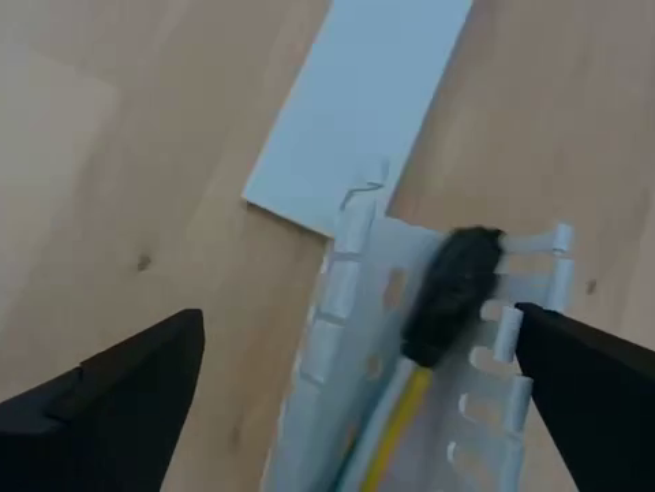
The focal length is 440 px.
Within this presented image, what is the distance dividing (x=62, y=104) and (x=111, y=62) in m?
0.024

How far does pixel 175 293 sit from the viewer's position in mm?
155

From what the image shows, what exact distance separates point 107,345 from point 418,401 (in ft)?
0.343

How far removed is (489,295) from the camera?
0.426 ft

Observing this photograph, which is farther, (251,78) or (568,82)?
(568,82)

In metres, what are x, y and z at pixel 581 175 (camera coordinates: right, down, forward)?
(0.107, -0.030, 0.188)

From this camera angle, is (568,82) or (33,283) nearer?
(33,283)

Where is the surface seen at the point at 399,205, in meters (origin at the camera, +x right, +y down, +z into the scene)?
(0.028, -0.016, 0.173)

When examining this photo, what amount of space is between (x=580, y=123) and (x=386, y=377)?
141 millimetres

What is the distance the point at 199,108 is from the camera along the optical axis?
167 mm

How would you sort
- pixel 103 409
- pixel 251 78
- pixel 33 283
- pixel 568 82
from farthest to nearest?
pixel 568 82, pixel 251 78, pixel 33 283, pixel 103 409

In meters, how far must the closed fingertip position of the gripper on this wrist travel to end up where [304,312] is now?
0.054

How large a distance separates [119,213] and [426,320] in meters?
0.112

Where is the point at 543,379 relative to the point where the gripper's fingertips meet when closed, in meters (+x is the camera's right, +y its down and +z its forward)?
(0.038, 0.008, -0.016)

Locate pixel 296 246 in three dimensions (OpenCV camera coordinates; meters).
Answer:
(-0.012, 0.000, 0.164)

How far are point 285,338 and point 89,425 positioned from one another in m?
0.101

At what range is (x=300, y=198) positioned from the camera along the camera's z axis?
166 millimetres

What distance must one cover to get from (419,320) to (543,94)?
12.5 cm

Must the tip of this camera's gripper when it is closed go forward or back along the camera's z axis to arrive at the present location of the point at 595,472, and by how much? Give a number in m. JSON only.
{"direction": "back", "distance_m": 0.030}

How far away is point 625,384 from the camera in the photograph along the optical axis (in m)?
0.072

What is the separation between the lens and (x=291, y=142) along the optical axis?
16.9 cm

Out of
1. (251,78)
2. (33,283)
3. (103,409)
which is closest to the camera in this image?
(103,409)

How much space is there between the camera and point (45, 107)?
0.517 ft

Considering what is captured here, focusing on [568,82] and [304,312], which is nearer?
[304,312]

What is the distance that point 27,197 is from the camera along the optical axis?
152 millimetres

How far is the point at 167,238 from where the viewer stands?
15.7 cm

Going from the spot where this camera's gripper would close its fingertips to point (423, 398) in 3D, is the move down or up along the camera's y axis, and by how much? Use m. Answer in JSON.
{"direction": "down", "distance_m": 0.024}
